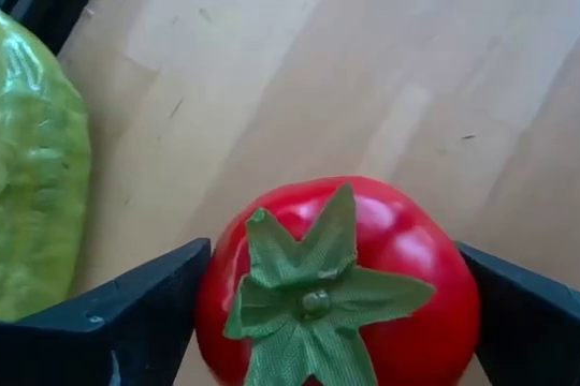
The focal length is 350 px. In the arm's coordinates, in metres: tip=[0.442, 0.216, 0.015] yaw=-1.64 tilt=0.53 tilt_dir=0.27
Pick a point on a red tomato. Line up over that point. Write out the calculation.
Red tomato: pixel (337, 284)
Going straight down, the gripper lands at: (328, 256)
Gap right in the picture ≈ 0.006 m
Gap up in the picture ≈ -0.005 m
Picture right, in the arm's axes = (cos(yaw), sin(yaw)) = (cos(-1.64), sin(-1.64)) = (-0.069, -0.998)
Picture up, in the arm's axes = (-sin(yaw), cos(yaw)) = (0.998, -0.069)
Move = gap right × picture right + gap up × picture up = 0.006 × (-0.069, -0.998) + (-0.005) × (0.998, -0.069) = (-0.005, -0.006) m
Target = tip + move = (0.442, 0.216) + (-0.005, -0.006) = (0.437, 0.210) m
Length of the move = √((-0.005)² + (-0.006)²) = 0.008 m
Lined up before moving (within 0.02 m)? 0.008 < 0.02, so yes
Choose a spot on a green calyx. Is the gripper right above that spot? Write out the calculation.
Green calyx: pixel (315, 295)
Going straight down, the gripper lands at: (328, 256)
Gap right in the picture ≈ 0.002 m
Gap up in the picture ≈ -0.007 m
Picture right, in the arm's axes = (cos(yaw), sin(yaw)) = (cos(-1.64), sin(-1.64)) = (-0.069, -0.998)
Picture up, in the arm's axes = (-sin(yaw), cos(yaw)) = (0.998, -0.069)
Move = gap right × picture right + gap up × picture up = 0.002 × (-0.069, -0.998) + (-0.007) × (0.998, -0.069) = (-0.007, -0.002) m
Target = tip + move = (0.442, 0.216) + (-0.007, -0.002) = (0.435, 0.214) m
Length of the move = √((-0.007)² + (-0.002)²) = 0.007 m
Lined up (within 0.02 m)? 0.007 < 0.02, so yes
